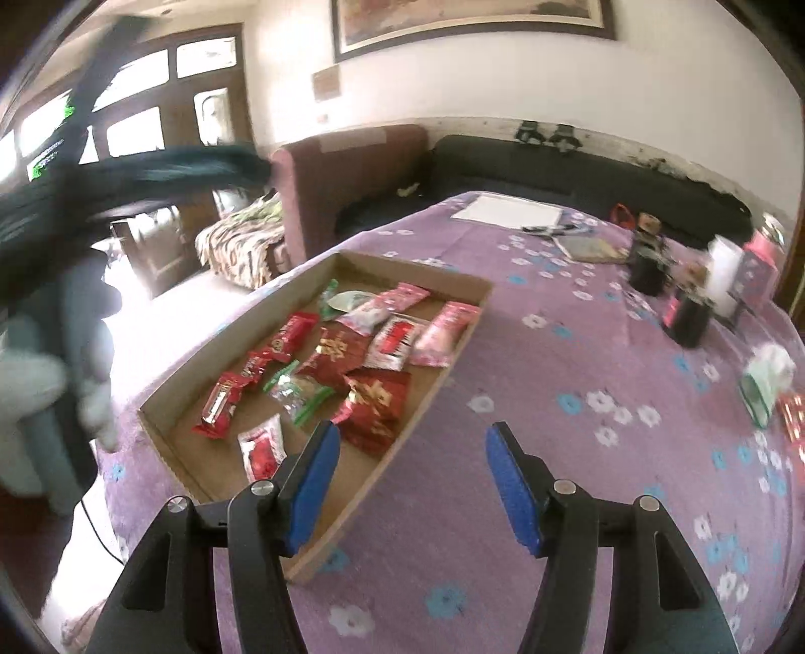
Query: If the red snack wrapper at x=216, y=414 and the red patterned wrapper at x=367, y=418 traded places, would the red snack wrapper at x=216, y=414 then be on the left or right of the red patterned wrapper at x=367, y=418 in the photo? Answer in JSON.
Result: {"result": "right"}
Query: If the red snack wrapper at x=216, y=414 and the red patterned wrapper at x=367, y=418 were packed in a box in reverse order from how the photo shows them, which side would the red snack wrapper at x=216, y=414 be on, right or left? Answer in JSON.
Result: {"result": "right"}
